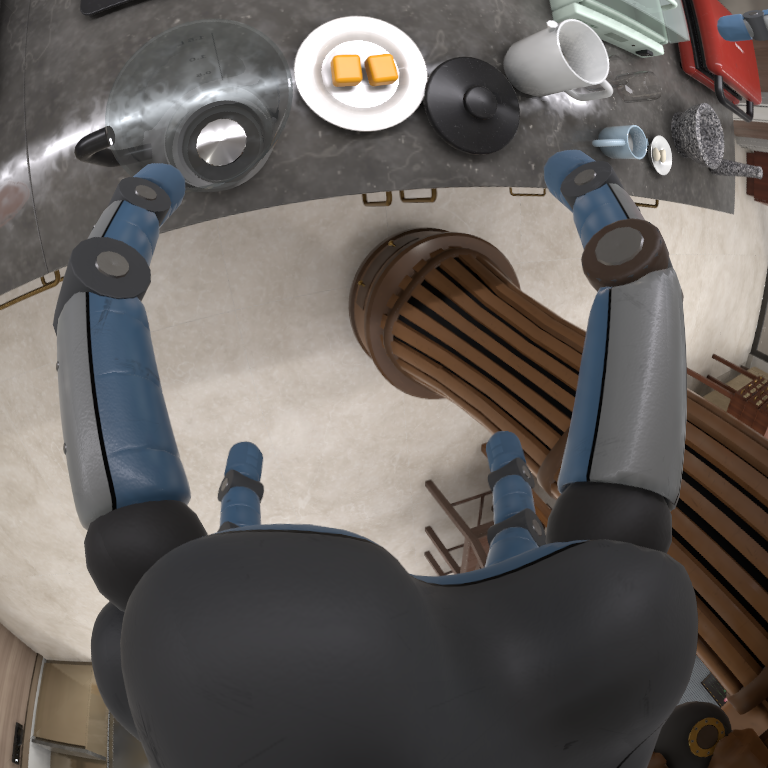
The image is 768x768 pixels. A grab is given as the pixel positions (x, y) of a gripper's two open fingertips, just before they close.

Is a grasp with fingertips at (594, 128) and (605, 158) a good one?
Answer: Yes

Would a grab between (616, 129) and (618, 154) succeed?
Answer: No

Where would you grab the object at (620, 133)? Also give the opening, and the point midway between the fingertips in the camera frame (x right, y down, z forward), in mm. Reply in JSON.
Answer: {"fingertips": [[598, 129], [626, 163]], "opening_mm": 88, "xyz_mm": [378, -391, 462]}

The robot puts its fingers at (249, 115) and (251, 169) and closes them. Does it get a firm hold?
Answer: No

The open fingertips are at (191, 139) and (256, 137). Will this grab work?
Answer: Yes

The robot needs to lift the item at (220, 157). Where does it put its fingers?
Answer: [[194, 162], [252, 127]]

